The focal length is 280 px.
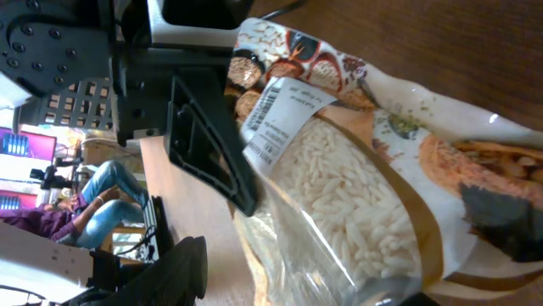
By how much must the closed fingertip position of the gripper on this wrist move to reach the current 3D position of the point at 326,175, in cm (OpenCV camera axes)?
(2.1, -2.6, 0.7)

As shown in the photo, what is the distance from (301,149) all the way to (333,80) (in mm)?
36

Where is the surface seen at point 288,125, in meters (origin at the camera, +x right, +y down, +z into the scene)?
(0.009, -0.011, 0.118)

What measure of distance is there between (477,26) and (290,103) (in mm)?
184

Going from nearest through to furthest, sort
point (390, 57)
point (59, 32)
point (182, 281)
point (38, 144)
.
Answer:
point (182, 281) < point (59, 32) < point (390, 57) < point (38, 144)

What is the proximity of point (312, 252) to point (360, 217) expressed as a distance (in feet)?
0.068

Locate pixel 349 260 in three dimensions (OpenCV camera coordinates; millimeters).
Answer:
(25, 33, 85)

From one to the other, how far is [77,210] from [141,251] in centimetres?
152.2

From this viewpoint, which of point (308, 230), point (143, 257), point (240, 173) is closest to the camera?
point (308, 230)

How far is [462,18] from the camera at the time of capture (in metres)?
0.214

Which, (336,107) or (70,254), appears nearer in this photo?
(336,107)

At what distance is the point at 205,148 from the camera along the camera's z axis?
0.164 meters

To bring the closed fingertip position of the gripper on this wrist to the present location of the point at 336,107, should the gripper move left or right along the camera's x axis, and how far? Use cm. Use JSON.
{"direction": "right", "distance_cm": 2.8}

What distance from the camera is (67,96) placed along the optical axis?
45.9 cm

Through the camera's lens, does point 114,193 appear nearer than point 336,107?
No

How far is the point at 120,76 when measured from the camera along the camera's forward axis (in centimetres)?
14.8

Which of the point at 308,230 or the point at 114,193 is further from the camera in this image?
the point at 114,193

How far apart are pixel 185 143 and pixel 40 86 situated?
0.405ft

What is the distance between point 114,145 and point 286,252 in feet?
8.680

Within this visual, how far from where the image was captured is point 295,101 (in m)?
0.122

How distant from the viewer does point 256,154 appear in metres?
0.125

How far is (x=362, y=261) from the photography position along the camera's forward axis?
0.073m

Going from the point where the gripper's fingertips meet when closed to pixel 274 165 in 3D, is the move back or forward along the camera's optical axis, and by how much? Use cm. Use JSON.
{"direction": "forward", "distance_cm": 2.1}

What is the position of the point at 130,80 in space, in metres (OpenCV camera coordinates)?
(-0.072, -0.037, 0.143)

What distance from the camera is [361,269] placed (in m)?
0.071

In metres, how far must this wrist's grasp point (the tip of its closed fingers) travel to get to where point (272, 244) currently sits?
0.021

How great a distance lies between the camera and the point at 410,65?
0.240m
